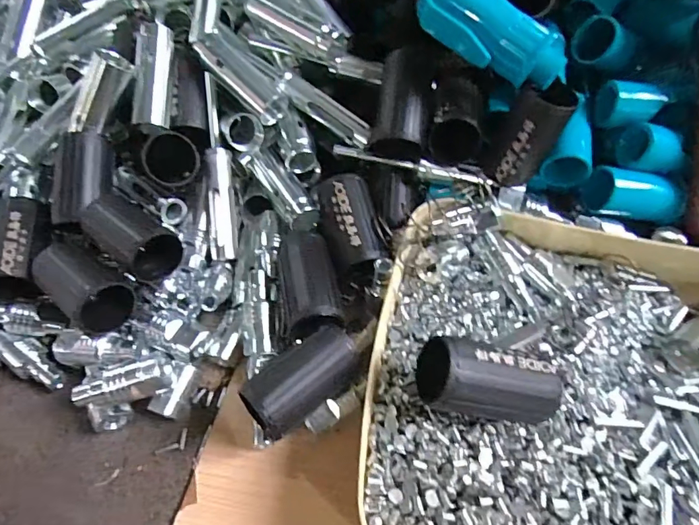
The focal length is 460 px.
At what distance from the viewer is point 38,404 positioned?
0.28 metres

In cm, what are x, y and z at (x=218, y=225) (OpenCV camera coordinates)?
(-9.0, -2.6, 31.6)

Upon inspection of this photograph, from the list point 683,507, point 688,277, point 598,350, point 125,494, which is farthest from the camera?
point 688,277

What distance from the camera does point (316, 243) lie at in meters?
0.28

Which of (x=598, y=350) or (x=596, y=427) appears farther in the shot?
(x=598, y=350)

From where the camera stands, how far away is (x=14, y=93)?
0.34 metres

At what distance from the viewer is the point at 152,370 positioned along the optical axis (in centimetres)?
25.1

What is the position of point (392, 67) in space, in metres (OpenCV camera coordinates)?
(0.028, -0.125, 0.294)

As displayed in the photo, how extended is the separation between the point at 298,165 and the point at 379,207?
0.06 m

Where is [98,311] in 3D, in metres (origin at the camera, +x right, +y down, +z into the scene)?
(-0.140, 0.028, 0.257)

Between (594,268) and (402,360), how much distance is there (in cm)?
15.0

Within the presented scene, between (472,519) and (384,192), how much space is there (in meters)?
0.20

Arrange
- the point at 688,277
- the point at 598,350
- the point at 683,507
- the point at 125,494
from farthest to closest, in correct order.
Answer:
the point at 688,277
the point at 598,350
the point at 125,494
the point at 683,507

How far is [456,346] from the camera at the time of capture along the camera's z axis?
0.670ft

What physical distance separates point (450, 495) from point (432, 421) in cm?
3.3

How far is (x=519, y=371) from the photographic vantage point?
0.21 meters

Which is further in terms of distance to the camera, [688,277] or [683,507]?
[688,277]

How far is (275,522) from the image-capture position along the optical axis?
24.2cm

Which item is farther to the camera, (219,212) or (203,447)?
(219,212)

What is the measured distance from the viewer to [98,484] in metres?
0.26

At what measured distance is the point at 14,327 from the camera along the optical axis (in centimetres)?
28.1

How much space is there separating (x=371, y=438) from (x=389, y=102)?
196 millimetres

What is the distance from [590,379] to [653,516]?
7.1 cm
